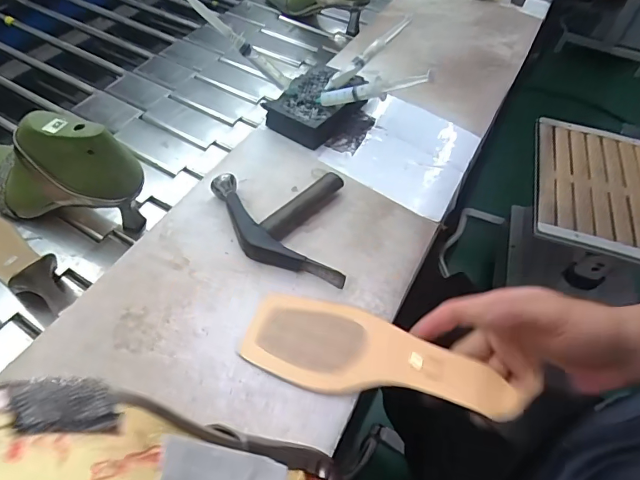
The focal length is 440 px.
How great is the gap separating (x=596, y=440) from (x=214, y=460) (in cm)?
34.3

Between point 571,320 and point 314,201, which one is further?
point 314,201

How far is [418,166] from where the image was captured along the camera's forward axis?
531 mm

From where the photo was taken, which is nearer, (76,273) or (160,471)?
(160,471)

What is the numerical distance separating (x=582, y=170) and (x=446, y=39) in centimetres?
47.5

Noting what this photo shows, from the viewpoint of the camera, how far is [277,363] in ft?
1.20

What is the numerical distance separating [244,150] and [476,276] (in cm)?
113.6

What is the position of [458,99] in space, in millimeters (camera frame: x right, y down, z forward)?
(193, -198, 616)

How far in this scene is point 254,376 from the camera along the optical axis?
0.36 m

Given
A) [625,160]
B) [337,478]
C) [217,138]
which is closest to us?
[337,478]

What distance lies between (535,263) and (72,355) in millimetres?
1058

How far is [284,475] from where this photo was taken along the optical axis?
9.20 inches

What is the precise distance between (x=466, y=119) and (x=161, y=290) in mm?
451

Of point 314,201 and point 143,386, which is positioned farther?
point 314,201

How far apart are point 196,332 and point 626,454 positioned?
13.70 inches

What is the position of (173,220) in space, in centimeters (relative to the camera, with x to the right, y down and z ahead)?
(-15.4, -2.0, 44.4)

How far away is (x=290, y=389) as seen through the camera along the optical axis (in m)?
0.36

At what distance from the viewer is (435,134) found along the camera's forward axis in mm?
568

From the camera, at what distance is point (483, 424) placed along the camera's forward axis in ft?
1.13

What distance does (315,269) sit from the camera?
0.41m

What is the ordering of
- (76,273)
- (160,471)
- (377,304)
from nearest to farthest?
(160,471), (377,304), (76,273)

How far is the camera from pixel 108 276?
0.40m

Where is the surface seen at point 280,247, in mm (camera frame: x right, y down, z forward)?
(-38, 6, 410)
